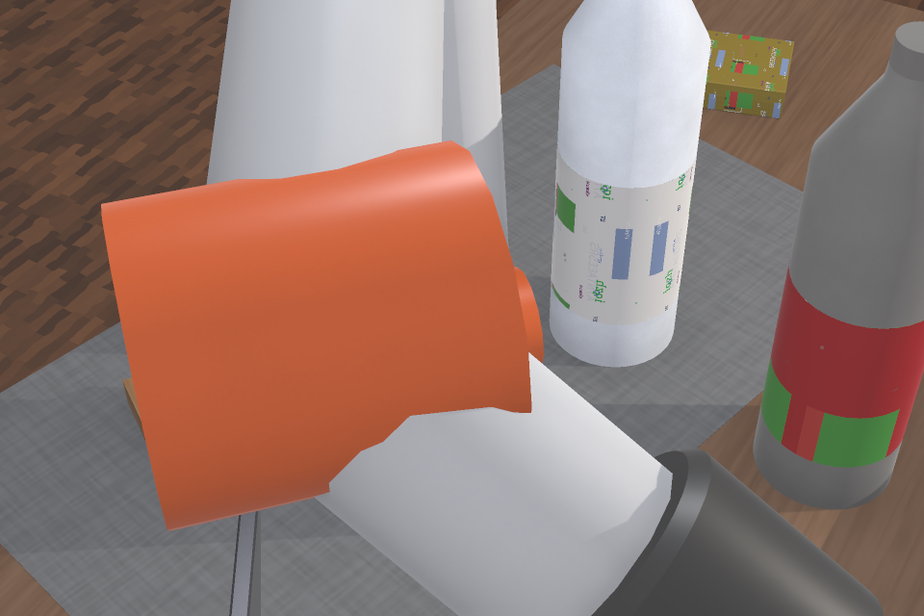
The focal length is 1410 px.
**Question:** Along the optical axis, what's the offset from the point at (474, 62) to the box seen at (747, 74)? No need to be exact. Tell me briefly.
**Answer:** Estimated 475 mm.

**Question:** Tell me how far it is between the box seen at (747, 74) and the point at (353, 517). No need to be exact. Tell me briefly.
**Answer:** Approximately 982 mm.

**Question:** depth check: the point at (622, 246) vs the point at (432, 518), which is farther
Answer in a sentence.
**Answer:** The point at (622, 246) is further away.

